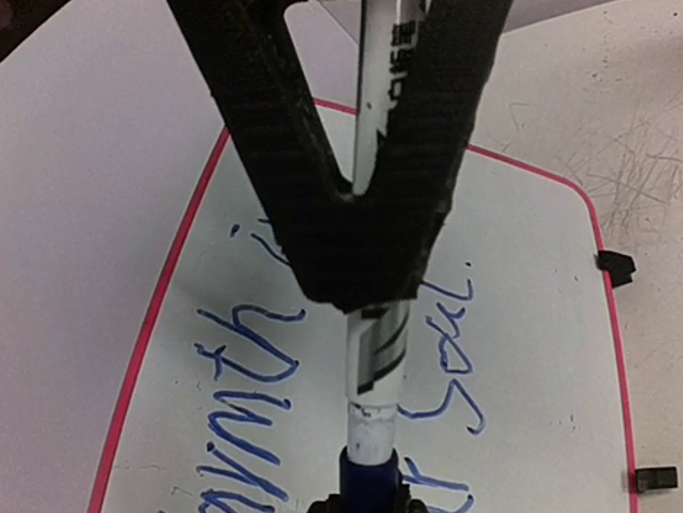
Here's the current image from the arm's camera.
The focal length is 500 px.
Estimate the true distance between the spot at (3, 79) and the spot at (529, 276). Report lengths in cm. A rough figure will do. ~60 centimetres
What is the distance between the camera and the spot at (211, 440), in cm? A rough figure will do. Maybe 20 centimetres.
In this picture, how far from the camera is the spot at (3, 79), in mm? 478 millimetres, roughly.
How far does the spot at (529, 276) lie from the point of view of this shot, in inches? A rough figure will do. Its depth is about 12 inches.
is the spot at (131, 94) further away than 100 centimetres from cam no
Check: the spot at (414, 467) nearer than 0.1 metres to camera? no
